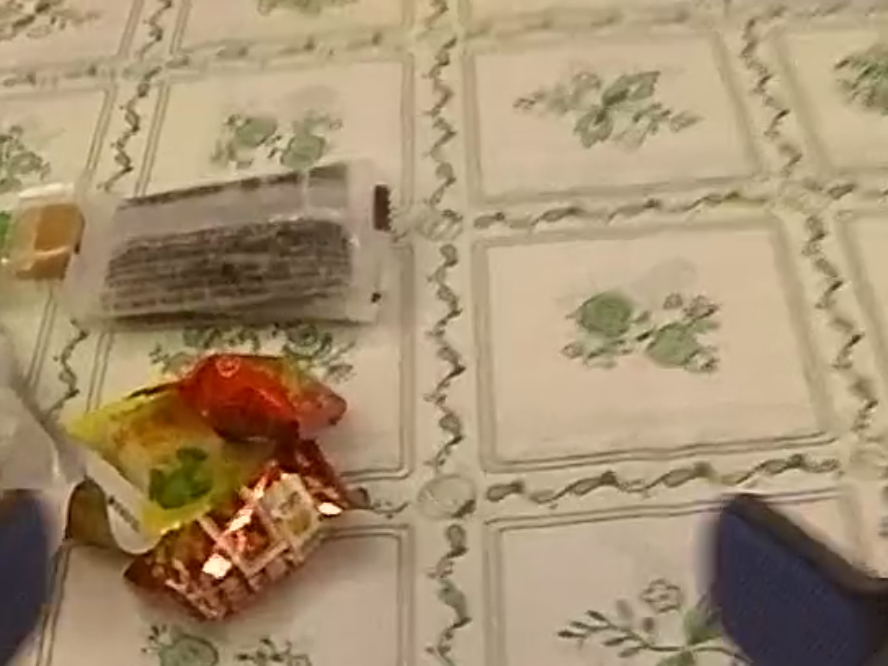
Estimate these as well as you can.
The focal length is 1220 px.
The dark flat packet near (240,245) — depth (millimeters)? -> Close to 321 millimeters.
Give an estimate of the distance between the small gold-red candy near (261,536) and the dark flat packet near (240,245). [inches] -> roughly 3.4 inches
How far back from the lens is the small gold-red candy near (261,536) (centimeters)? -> Looks like 26.3 centimeters.
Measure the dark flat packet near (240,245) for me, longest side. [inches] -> It's 3.2 inches long.
